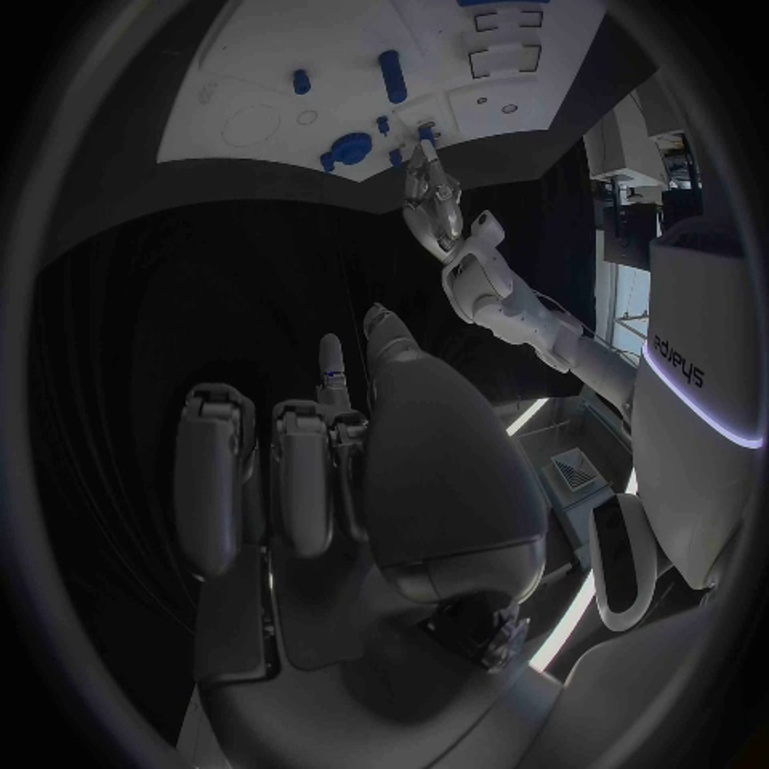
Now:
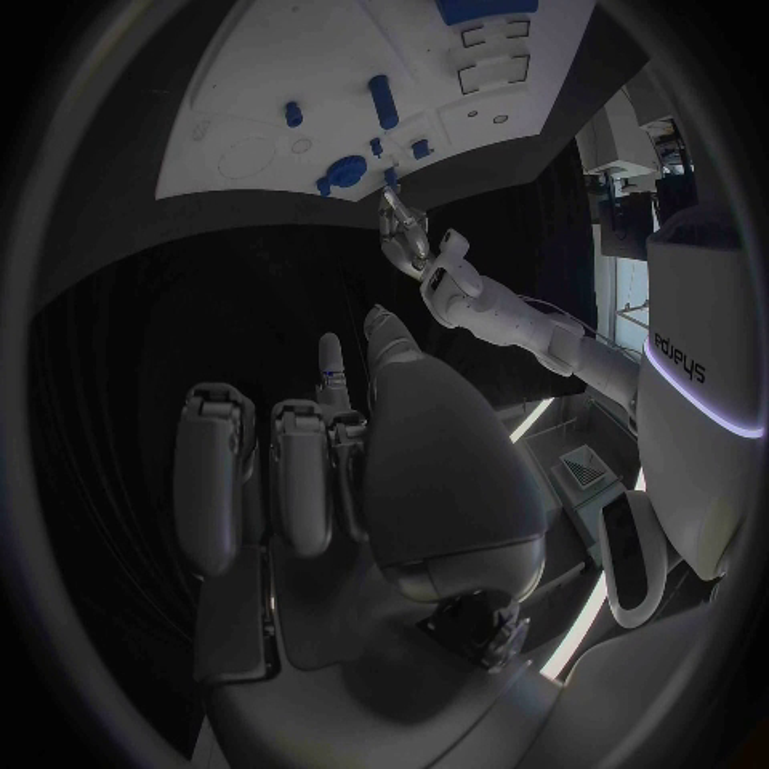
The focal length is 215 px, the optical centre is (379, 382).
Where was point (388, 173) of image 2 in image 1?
[393, 155]
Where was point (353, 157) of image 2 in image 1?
[358, 134]
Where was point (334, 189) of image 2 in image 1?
[337, 166]
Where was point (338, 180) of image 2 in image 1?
[342, 156]
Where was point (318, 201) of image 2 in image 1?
[321, 177]
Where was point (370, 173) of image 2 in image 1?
[376, 153]
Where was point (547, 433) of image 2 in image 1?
[539, 433]
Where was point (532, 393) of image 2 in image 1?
[527, 392]
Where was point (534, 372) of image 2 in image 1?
[530, 370]
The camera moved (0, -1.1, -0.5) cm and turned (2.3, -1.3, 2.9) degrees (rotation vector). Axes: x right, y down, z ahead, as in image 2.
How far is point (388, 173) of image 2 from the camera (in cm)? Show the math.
Match in image 1: (393, 155)
Lens distortion: small
With the camera's turn undone = (393, 155) rotated by (-2.3, 1.3, -2.9) degrees = (386, 172)
Disparity in x = 386 - 388 = -2 px, too small to triangulate
Depth by eye ~ 31.5 cm
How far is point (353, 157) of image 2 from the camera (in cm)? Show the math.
Match in image 1: (358, 134)
Lens distortion: too large to triangulate
Depth by eye ~ 24.0 cm
